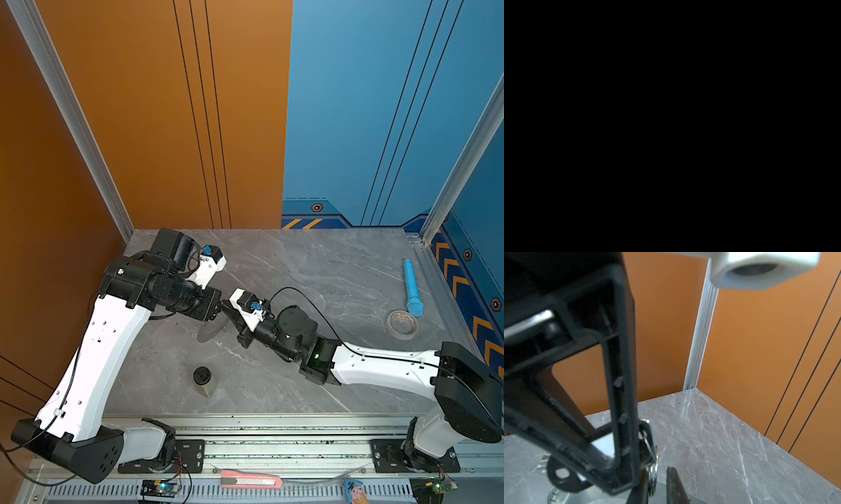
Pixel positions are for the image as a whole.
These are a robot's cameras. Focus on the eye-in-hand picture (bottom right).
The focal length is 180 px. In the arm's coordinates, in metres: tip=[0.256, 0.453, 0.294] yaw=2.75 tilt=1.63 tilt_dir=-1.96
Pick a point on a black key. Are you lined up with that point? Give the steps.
Black key: at (557, 478)
Spot straight below the gripper: (655, 476)
Gap right in the image ≈ -0.044 m
Gap up in the image ≈ -0.011 m
Image right, in the arm's axes = (cos(yaw), sin(yaw)) = (cos(2.75), sin(2.75)) = (-0.924, 0.382)
Image up, in the arm's axes = (-sin(yaw), cos(yaw)) = (-0.382, -0.924)
Move = gap right · image right + gap up · image up = -0.044 · (-0.924, 0.382) + (-0.011) · (-0.382, -0.924) = (0.045, -0.007) m
Target = tip + move = (0.256, 0.453) + (0.045, -0.007) = (0.301, 0.446) m
Distance to move = √(0.045² + (-0.007)²) = 0.046 m
Lined up (within 0.02 m)? 0.046 ≥ 0.02, so no
